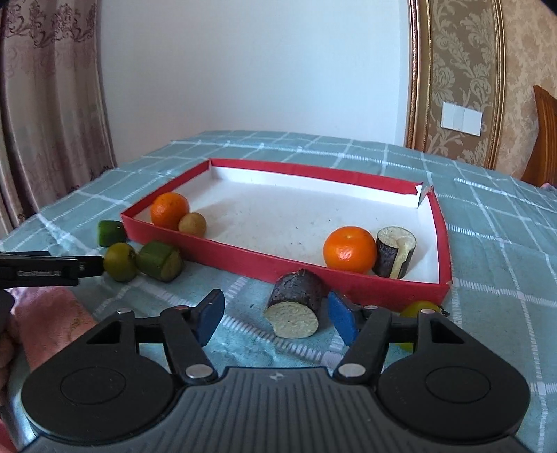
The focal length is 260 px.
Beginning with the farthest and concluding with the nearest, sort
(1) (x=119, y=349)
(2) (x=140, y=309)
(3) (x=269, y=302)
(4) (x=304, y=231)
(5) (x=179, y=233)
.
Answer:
(4) (x=304, y=231)
(5) (x=179, y=233)
(2) (x=140, y=309)
(3) (x=269, y=302)
(1) (x=119, y=349)

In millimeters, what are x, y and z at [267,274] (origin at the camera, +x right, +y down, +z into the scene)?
(-7, 32, 201)

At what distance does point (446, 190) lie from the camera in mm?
365

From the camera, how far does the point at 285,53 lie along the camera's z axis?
2.402ft

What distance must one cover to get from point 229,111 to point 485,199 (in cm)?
84.7

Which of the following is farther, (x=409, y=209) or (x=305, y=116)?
(x=305, y=116)

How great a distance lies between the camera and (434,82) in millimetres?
619

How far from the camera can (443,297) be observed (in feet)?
0.51

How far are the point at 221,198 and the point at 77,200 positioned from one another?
30.4 centimetres

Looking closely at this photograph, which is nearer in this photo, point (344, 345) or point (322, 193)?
point (344, 345)

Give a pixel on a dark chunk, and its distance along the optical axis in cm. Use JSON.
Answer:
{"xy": [296, 307], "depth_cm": 15.1}

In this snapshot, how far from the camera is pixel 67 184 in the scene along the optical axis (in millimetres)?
818

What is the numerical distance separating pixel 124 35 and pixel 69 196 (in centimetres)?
85.1

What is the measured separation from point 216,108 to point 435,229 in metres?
0.88

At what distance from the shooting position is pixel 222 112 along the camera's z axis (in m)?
0.88

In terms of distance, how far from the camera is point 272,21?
67.3 cm

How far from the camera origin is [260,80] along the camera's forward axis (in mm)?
796

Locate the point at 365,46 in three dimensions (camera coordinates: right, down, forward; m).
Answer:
(0.300, -0.625, 0.674)

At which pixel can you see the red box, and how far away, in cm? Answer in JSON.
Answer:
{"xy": [195, 240], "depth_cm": 20.9}
